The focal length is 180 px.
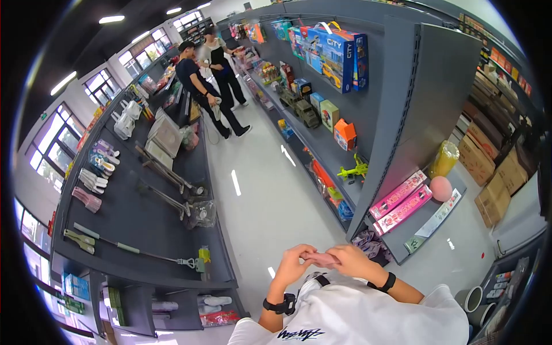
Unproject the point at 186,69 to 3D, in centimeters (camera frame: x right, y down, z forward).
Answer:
(-107.3, -118.4, 147.3)

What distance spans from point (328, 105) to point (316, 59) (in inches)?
21.06

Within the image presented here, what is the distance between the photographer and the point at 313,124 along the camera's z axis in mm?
1436

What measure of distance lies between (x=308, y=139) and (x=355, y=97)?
1.839ft

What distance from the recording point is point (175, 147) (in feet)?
6.582

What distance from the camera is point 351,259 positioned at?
41.6cm

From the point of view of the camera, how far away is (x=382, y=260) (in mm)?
1193

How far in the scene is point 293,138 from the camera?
2.035 metres

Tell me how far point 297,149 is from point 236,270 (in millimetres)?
1461

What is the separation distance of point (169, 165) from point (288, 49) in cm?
184.1

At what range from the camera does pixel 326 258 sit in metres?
0.472

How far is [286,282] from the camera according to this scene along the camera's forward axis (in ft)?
1.395

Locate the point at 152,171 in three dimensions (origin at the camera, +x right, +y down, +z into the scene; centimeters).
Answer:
(-135.7, -5.7, 146.1)

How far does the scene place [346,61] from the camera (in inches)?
24.45

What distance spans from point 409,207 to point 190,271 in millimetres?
1690

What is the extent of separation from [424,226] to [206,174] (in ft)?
7.899

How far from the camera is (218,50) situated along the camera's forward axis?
2143 mm

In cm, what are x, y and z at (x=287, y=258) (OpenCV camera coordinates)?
(1.3, 22.6, 45.1)
